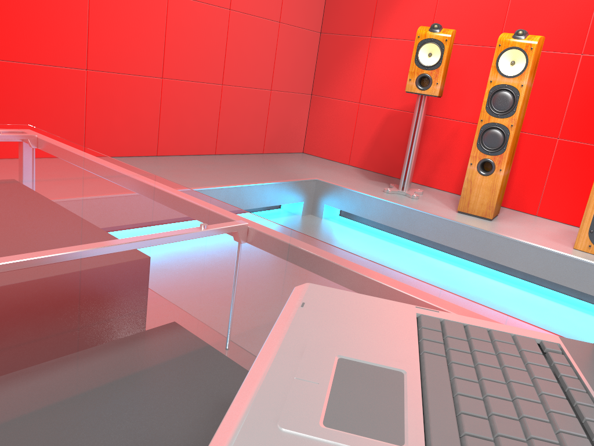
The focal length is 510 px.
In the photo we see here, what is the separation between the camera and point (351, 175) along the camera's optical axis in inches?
148

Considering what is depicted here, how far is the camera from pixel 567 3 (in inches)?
120

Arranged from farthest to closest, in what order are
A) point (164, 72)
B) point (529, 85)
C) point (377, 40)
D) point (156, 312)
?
1. point (377, 40)
2. point (164, 72)
3. point (529, 85)
4. point (156, 312)

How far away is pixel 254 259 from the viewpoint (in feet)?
1.89

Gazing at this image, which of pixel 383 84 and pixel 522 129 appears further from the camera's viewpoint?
pixel 383 84

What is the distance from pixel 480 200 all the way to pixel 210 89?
6.35 feet

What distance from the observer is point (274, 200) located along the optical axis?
3187 millimetres

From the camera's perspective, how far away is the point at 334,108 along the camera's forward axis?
4.24 meters

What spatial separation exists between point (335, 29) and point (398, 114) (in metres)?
0.91

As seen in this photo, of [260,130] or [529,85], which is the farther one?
[260,130]

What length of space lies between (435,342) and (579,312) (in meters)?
2.46

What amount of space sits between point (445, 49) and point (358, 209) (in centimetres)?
109

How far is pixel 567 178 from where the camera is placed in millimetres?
3168

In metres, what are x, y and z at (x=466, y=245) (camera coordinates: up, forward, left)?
(-0.12, 2.82, -0.93)

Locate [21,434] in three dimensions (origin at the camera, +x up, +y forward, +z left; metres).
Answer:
(-0.11, 0.27, 0.15)

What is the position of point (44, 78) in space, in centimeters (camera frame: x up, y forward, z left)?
(77, 274, 134)

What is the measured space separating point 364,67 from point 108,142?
2.03 meters

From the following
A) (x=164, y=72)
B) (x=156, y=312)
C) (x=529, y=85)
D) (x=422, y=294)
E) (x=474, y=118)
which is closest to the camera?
(x=156, y=312)

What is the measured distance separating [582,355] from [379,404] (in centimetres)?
21

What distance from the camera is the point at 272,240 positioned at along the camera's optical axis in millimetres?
649

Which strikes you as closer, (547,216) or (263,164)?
(547,216)

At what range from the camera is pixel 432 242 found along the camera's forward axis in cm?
316

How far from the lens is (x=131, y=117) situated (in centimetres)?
318
